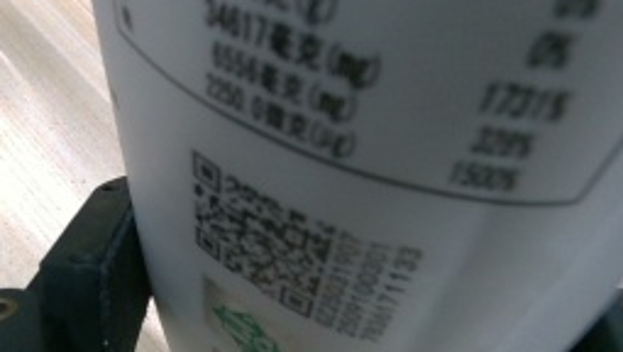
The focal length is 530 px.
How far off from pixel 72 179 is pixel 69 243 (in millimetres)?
119

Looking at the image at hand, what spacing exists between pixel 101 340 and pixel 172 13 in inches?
1.84

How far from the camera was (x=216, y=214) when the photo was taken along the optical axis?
0.057 m

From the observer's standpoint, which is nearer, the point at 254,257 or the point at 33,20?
the point at 254,257

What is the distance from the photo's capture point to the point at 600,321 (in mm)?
72

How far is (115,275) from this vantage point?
0.071m

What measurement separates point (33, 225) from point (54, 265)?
11.2 cm

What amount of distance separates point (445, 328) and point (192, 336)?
0.124ft

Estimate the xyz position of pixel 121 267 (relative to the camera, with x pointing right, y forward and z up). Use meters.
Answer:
(-0.027, 0.073, -0.013)

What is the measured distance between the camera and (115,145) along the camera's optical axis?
196mm

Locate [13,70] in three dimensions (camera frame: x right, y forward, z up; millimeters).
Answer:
(-116, 193, 42)

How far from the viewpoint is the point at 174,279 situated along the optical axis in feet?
0.235

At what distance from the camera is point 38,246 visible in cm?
15.9

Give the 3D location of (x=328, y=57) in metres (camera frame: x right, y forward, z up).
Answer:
(0.001, 0.041, 0.009)

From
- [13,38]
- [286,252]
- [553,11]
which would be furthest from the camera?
[13,38]

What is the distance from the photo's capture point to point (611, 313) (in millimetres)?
72

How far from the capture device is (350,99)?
1.69 inches

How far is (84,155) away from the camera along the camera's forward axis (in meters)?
0.187

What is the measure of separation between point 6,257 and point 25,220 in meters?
0.014

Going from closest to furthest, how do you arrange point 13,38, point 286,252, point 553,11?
1. point 553,11
2. point 286,252
3. point 13,38

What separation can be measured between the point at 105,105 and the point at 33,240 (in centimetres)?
6.7

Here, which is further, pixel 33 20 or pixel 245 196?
pixel 33 20

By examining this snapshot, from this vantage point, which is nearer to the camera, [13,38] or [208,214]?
[208,214]
